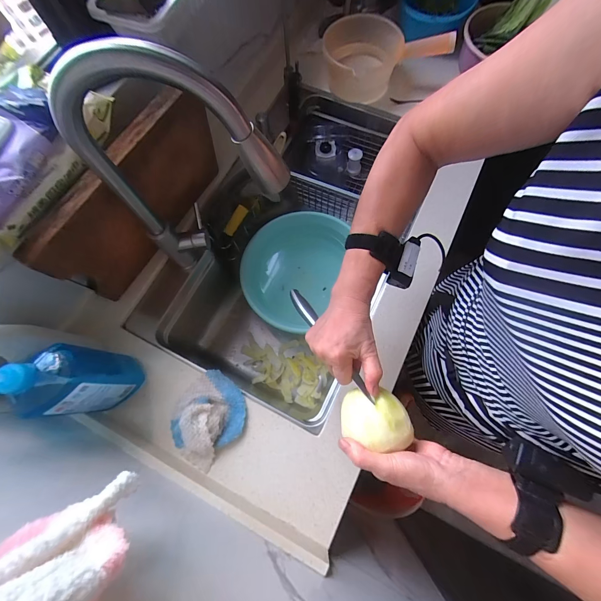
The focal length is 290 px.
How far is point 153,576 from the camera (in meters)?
0.286

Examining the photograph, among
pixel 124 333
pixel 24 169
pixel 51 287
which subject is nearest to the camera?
pixel 24 169

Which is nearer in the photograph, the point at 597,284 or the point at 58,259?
the point at 597,284

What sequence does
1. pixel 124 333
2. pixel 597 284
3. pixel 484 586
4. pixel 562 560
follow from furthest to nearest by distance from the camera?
1. pixel 484 586
2. pixel 124 333
3. pixel 562 560
4. pixel 597 284

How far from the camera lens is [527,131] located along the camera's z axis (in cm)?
26.1

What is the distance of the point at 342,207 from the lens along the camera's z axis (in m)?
0.805

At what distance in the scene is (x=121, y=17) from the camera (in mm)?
431

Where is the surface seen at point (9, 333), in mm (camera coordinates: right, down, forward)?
(-408, 46, 409)

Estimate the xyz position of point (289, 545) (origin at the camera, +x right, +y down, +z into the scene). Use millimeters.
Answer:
(-16, 374, 444)

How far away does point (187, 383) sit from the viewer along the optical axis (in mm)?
559

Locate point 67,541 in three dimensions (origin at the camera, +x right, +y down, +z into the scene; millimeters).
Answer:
(-175, 181, 219)

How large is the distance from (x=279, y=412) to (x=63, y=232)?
1.442 feet

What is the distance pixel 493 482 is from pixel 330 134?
770 mm

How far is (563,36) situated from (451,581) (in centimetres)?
196.0

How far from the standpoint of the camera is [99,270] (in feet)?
1.661

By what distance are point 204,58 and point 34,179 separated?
0.526 metres

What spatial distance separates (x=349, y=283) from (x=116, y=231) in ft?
1.282

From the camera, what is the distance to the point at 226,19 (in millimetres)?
739

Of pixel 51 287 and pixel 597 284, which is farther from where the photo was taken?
pixel 51 287

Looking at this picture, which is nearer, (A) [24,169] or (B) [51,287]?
(A) [24,169]

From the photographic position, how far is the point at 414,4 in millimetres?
789

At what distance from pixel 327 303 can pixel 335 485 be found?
42.5 cm

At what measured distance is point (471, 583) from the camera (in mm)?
1329
